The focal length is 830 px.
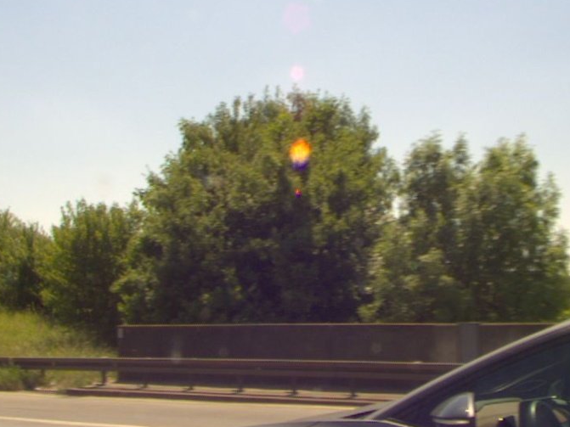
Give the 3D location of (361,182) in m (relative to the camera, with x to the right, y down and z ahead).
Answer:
(2.21, -0.83, 24.34)

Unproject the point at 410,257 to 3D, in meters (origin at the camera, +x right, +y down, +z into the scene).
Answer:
(2.91, 0.99, 19.28)

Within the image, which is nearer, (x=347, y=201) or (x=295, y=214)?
(x=295, y=214)

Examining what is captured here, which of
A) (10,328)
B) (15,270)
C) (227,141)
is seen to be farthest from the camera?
(15,270)

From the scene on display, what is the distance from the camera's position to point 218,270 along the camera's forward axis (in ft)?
70.3

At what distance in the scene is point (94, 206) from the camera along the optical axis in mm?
31215

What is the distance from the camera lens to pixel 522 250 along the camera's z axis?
19.0m

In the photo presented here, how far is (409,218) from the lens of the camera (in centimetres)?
2089

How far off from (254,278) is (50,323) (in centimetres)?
1507

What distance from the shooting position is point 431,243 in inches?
837

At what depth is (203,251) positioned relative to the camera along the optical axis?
2180cm

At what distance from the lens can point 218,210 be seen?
22.1 metres

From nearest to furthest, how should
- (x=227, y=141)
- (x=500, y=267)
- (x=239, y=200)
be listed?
(x=500, y=267) → (x=239, y=200) → (x=227, y=141)

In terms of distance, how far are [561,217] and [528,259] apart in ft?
9.46

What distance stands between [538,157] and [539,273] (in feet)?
10.9

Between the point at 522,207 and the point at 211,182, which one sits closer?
the point at 522,207

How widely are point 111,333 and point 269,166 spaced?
9619mm

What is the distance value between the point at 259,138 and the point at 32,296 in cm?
2169

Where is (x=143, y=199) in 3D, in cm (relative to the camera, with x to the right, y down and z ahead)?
(-469, -45, 2797)

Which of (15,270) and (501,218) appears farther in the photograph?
(15,270)

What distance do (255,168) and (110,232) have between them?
9962mm

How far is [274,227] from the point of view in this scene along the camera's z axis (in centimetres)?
2297

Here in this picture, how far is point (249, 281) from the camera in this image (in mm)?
22068
